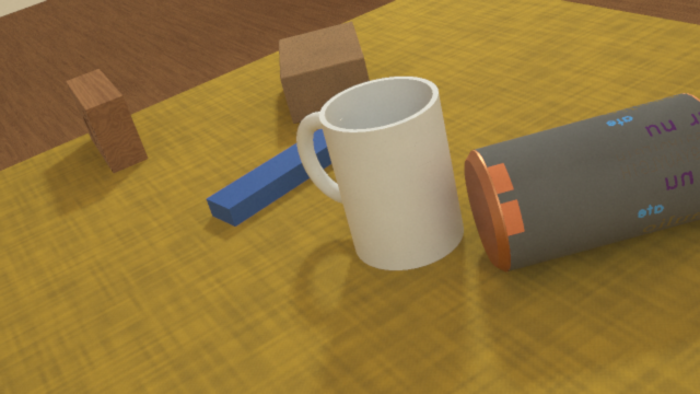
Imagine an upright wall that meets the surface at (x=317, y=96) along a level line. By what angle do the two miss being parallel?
0 deg
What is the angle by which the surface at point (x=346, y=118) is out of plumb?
0 deg
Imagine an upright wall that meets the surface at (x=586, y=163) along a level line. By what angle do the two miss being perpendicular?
39 deg
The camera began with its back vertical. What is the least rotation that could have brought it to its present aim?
30 deg
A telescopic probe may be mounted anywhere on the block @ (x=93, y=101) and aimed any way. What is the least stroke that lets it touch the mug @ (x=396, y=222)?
21 cm
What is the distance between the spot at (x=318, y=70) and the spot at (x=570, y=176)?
29 cm
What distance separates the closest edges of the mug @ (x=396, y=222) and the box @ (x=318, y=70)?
15 cm
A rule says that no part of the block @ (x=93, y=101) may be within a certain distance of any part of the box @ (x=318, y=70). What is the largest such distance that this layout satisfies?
12 cm
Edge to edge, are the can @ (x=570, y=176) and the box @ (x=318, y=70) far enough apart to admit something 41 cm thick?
Nope
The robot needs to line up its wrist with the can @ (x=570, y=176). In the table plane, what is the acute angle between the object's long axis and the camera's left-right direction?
8 deg
